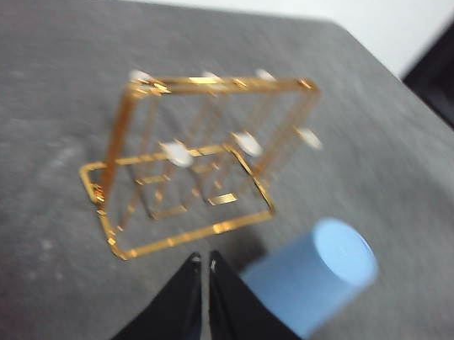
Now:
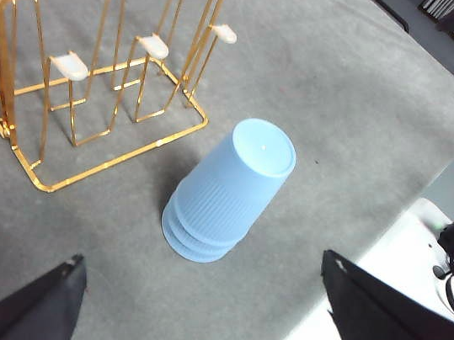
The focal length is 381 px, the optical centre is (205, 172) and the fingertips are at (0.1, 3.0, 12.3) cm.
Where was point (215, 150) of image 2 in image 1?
[289, 245]
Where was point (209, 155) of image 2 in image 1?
[282, 248]
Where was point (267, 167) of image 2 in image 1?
[348, 273]
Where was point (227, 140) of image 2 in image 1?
[306, 240]
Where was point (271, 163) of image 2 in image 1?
[352, 270]
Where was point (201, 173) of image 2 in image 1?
[275, 267]
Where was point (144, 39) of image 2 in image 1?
[239, 136]
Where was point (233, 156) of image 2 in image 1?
[314, 255]
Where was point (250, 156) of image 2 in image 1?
[332, 260]
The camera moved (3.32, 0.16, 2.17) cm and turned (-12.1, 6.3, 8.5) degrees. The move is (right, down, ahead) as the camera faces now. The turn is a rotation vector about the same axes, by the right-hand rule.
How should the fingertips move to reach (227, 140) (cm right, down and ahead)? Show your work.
Same point in image 1: (306, 240)
Lens distortion: small
Corrected for the turn = (306, 240) rotated by (12.1, -6.3, -8.5) degrees = (264, 146)
Disparity in x = 264 - 227 = 37 px
Pixels from centre = 264 - 205 = 59 px
Depth = (focal length * move right - pixels from centre * move ahead) / disparity = (381 * 3.32 - 59 * 2.17) / 37 = (1264.92 - 128.03) / 37 = 1136.89 / 37 = 30.7 cm
Right of the camera = (x - centre x) * depth / focal length = (227 - 205) * 30.7 / 381 = 1.8 cm
Down from the camera = (y - centre y) * depth / focal length = (140 - 172) * 30.7 / 381 = -2.6 cm
Offset = (right, down, depth) - fingertips = (1.8, -2.6, 30.7) - (0.1, 3.0, 12.3) = (1.7, -5.6, 18.4) cm
Would closing now pinch that exact spot? no
